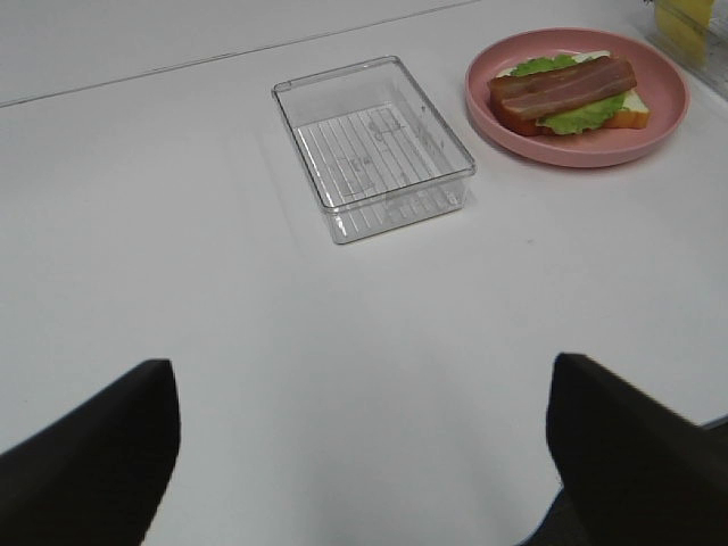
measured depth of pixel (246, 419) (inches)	14.9
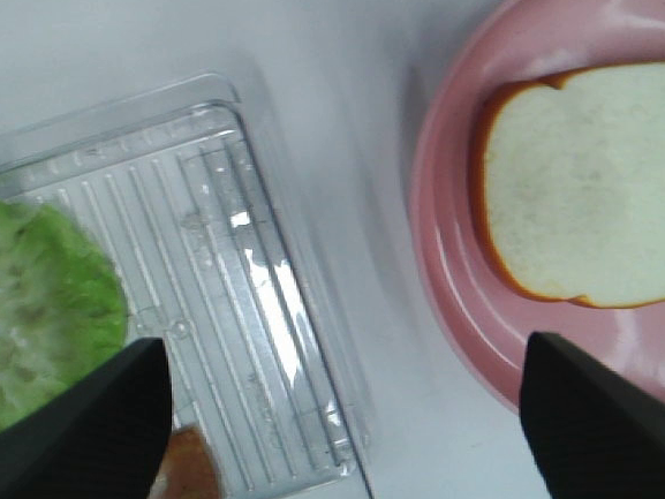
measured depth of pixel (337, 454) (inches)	11.0
